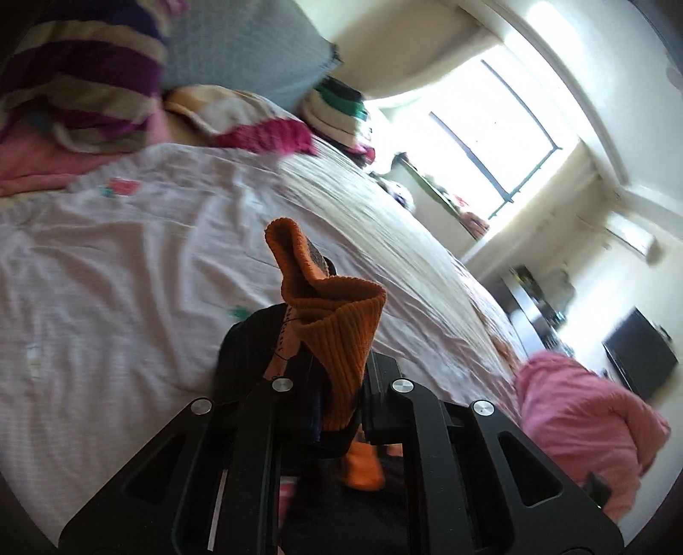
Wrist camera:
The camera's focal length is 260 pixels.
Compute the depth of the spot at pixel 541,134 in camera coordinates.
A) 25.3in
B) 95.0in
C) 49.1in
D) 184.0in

B)

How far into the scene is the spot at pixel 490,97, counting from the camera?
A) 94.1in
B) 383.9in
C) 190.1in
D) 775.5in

A)

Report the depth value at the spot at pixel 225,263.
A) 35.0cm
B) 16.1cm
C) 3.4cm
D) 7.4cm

A)

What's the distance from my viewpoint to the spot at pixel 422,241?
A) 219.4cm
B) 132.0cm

B)

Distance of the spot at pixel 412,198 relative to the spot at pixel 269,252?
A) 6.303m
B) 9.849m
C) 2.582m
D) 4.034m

C)

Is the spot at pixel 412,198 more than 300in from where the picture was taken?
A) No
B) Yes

A)

